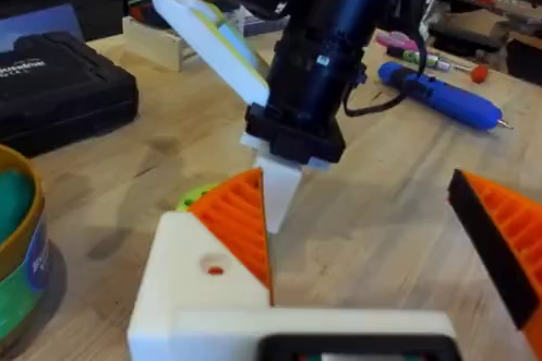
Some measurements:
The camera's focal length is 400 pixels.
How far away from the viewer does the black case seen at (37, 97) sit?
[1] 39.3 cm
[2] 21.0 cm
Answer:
[1]
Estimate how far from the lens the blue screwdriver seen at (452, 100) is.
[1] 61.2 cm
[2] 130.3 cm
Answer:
[1]
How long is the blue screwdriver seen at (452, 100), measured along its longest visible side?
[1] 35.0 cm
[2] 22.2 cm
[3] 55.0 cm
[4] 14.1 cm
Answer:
[2]
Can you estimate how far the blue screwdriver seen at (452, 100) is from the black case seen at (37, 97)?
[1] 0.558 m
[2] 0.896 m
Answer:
[1]
